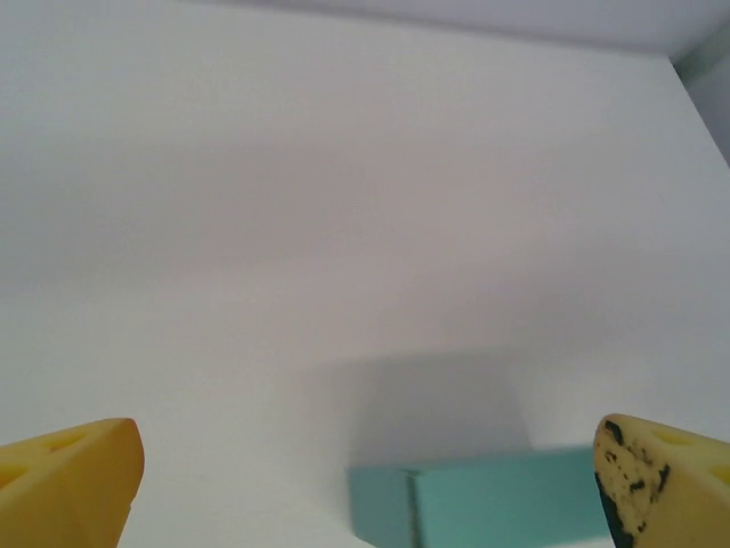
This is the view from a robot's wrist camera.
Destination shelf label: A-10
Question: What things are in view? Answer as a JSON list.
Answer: ["teal box-shaped object", "two yellow gripper fingers", "white surface"]

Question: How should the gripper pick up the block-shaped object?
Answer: Grip gently by opposite sides.

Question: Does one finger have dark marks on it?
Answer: Yes, the right one.

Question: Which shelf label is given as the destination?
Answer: The destination shelf label is A-10.

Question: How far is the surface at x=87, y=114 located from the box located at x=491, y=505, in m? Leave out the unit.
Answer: 0.380

